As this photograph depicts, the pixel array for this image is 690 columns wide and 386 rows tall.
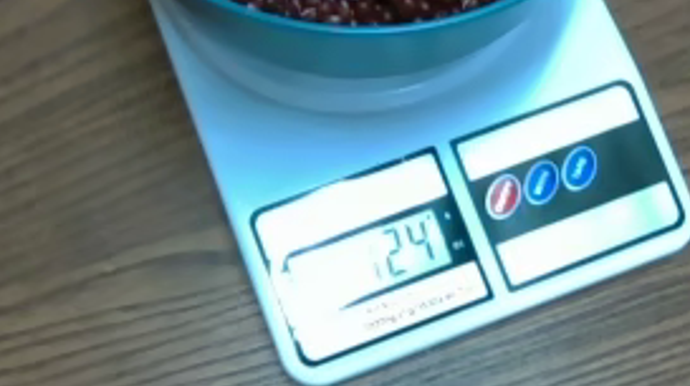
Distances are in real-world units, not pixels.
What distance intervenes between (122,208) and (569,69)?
167 mm

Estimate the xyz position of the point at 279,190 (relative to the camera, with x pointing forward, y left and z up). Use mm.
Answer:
(280, 22, 0)

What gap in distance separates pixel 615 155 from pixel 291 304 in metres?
0.12

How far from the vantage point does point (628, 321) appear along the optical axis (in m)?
0.28

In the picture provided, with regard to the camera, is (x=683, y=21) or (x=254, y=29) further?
(x=683, y=21)

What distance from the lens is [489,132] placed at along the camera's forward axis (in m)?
0.29

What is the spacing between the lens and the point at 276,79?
268 millimetres

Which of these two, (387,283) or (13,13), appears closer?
(387,283)

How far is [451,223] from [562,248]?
39 millimetres

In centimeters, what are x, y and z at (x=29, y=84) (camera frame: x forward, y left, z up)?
(31.7, 11.9, 4.0)

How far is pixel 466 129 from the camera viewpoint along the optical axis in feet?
0.94

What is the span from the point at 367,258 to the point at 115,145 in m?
0.11

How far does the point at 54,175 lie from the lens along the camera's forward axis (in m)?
0.30

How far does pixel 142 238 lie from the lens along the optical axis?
0.974ft

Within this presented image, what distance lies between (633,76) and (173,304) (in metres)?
0.18

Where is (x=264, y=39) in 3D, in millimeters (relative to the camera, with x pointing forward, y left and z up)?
(228, 22, 41)

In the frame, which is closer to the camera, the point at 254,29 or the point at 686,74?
the point at 254,29

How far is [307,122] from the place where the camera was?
0.29 meters

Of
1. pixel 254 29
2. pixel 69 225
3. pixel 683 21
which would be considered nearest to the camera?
pixel 254 29

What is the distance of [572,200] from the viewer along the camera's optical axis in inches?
11.09

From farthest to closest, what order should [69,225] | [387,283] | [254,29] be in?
[69,225]
[387,283]
[254,29]

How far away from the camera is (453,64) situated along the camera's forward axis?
271 millimetres

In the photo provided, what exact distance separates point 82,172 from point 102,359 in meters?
0.07
